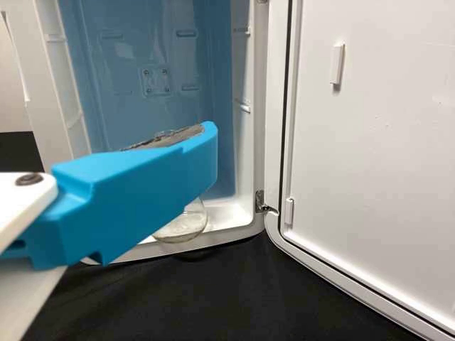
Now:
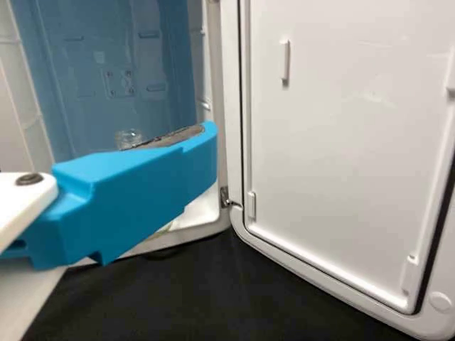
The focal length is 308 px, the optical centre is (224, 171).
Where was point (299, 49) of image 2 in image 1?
[354, 53]
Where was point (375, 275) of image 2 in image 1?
[424, 293]
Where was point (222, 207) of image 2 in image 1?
[257, 211]
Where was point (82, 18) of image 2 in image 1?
[122, 16]
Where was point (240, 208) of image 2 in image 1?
[276, 214]
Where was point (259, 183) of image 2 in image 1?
[298, 190]
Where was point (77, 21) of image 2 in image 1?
[118, 19]
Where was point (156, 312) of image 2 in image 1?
[192, 316]
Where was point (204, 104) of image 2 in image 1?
[243, 106]
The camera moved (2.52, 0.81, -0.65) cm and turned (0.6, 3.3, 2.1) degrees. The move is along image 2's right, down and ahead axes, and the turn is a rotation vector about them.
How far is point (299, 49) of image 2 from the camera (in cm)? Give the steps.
Same point in image 1: (354, 53)
Lens distortion: small
Corrected for the turn = (354, 53) rotated by (-0.6, -3.3, -2.1) degrees = (329, 55)
Disparity in x = 329 - 299 = 30 px
Pixels from centre = 329 - 224 = 105 px
Depth = (focal length * move right - pixels from centre * move ahead) / disparity = (308 * 2.52 - 105 * (-0.65)) / 30 = (776.16 - (-68.25)) / 30 = 844.41 / 30 = 28.1 cm
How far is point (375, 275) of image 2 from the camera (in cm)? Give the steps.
Same point in image 1: (424, 293)
Lens distortion: small
Corrected for the turn = (424, 293) rotated by (-0.6, -3.3, -2.1) degrees = (405, 286)
Disparity in x = 405 - 375 = 30 px
Pixels from centre = 405 - 224 = 181 px
Depth = (focal length * move right - pixels from centre * move ahead) / disparity = (308 * 2.52 - 181 * (-0.65)) / 30 = (776.16 - (-117.65)) / 30 = 893.81 / 30 = 29.8 cm
